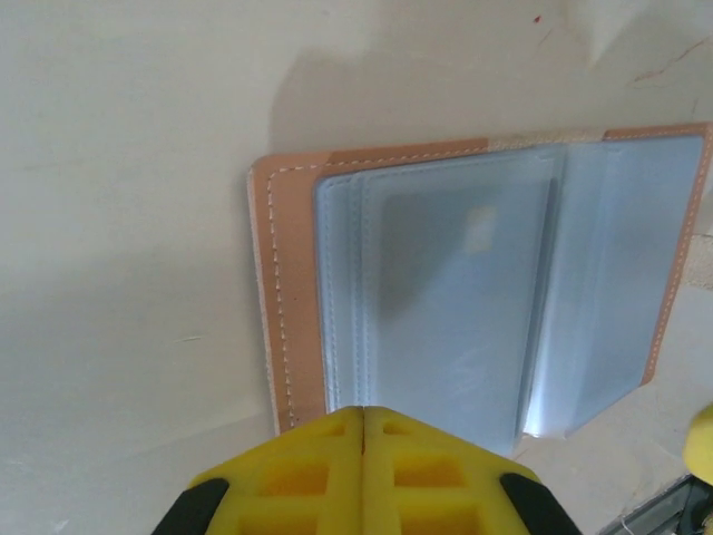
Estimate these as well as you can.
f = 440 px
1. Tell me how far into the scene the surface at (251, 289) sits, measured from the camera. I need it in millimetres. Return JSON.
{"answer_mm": 93}
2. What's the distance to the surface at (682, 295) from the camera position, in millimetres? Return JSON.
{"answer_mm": 184}
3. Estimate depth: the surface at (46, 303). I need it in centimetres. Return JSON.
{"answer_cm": 7.6}
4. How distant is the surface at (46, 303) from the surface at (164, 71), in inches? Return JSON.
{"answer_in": 1.8}
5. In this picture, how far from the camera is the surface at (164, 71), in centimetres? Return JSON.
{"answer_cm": 7.3}
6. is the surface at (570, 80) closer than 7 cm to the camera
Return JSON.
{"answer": false}
